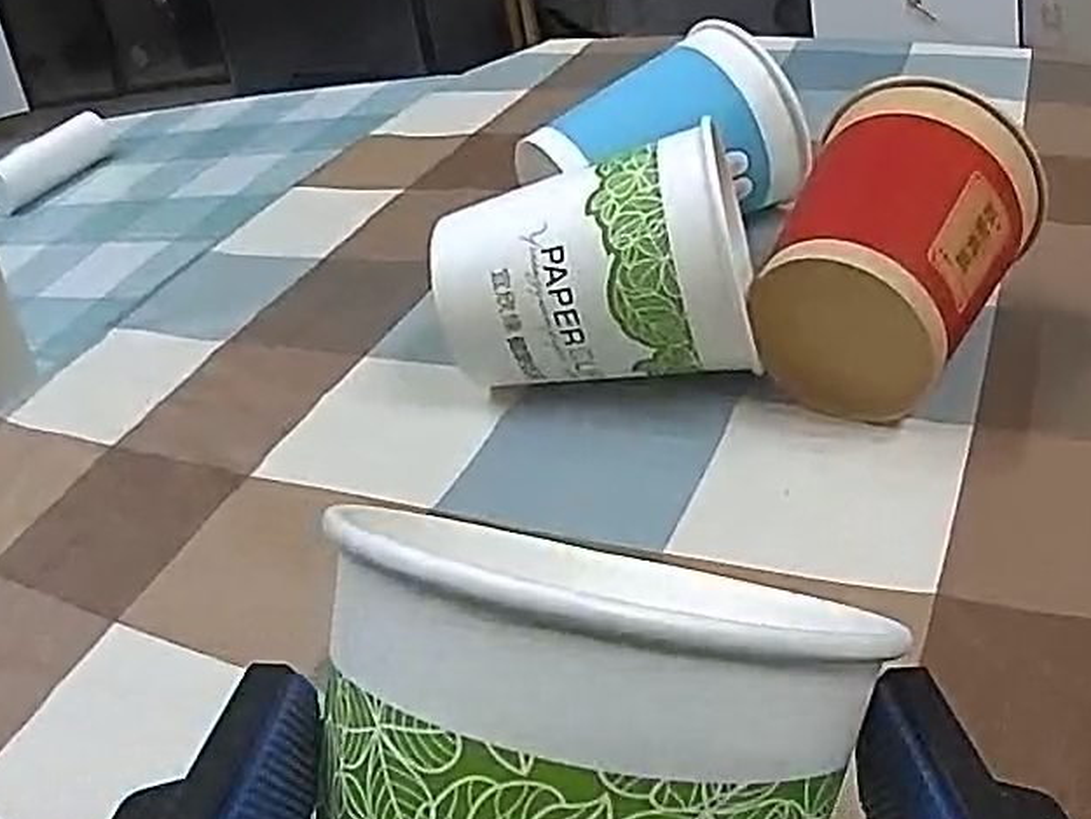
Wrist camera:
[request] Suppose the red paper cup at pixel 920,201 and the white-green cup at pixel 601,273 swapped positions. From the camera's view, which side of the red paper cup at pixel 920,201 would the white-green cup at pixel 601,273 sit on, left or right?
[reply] Right.
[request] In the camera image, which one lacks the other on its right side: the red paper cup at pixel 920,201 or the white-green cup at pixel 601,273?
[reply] The red paper cup.
